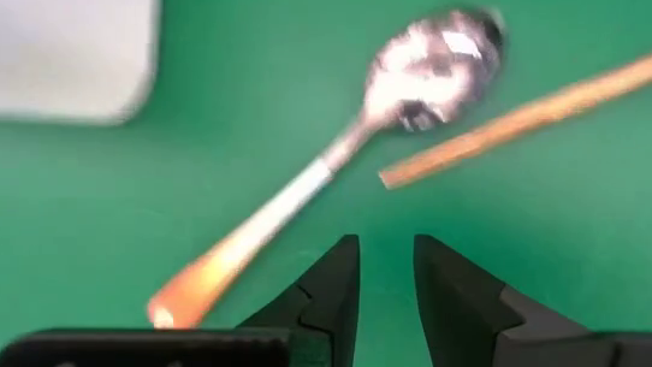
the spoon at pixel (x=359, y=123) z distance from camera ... 14.0 cm
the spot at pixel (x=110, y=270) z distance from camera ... 16.8 cm
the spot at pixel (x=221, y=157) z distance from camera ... 15.6 cm
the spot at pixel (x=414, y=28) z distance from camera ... 13.5 cm
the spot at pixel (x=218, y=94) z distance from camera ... 15.6 cm
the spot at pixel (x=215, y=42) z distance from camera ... 15.7 cm
